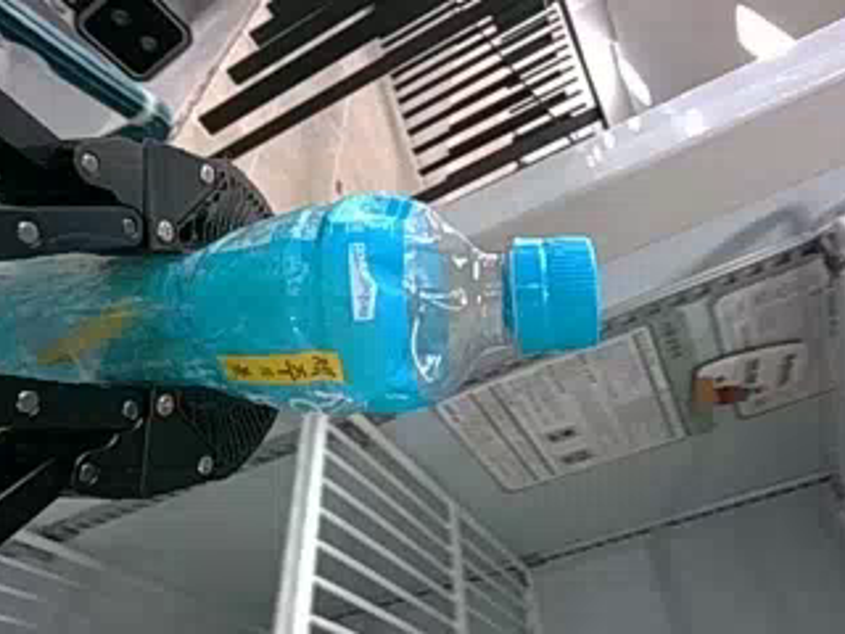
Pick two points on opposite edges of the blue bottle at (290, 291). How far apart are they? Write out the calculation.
Real span ≈ 4.0 cm
Edge pixels: (290, 215), (290, 405)
Span in the image = 405 - 215 = 190 px
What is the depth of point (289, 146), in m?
1.748
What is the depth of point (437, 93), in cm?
380.6
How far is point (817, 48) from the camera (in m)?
0.249
